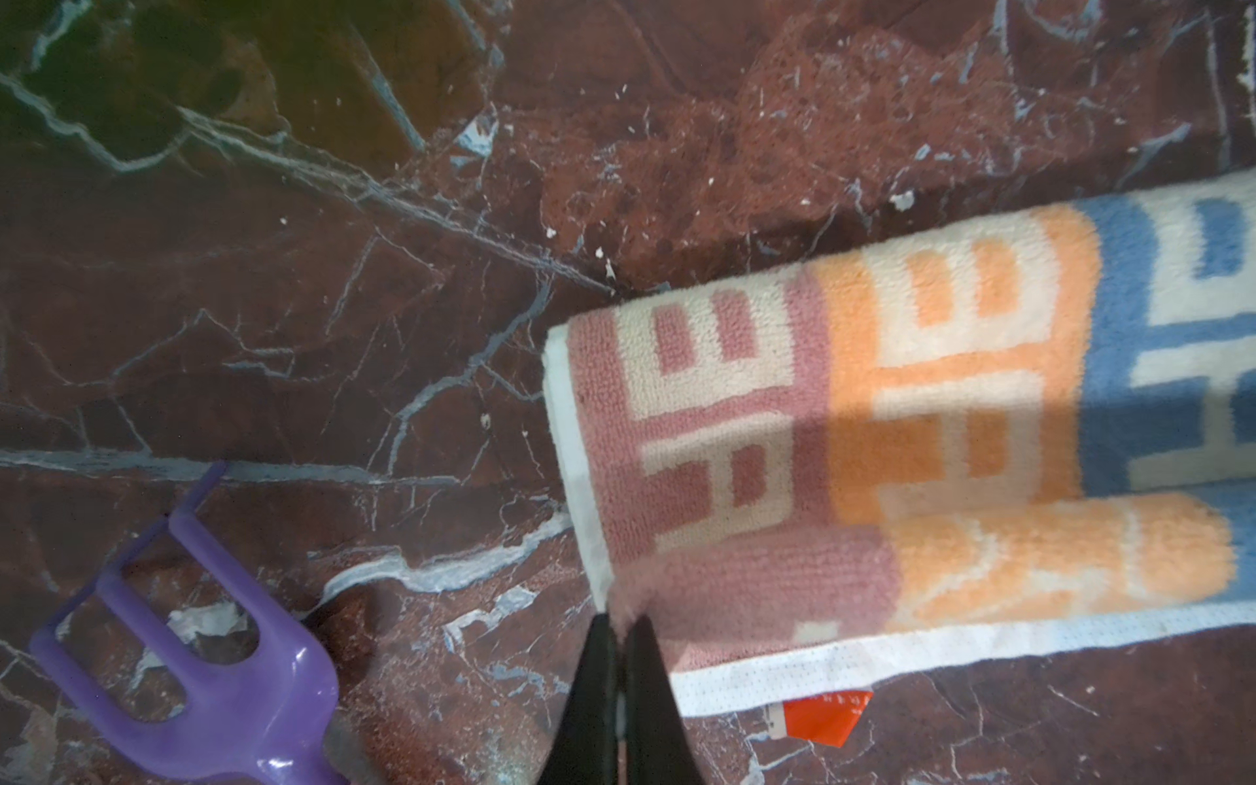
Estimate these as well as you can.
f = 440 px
Operator: From the camera's view, is the claim 'the purple plastic toy rake is not right of the red tag near x=821, y=717' mistaken?
Robot: No.
Operator: If the picture were rotated 270 degrees clockwise, would the purple plastic toy rake appear below or above the red tag near x=821, y=717?
Robot: Below.
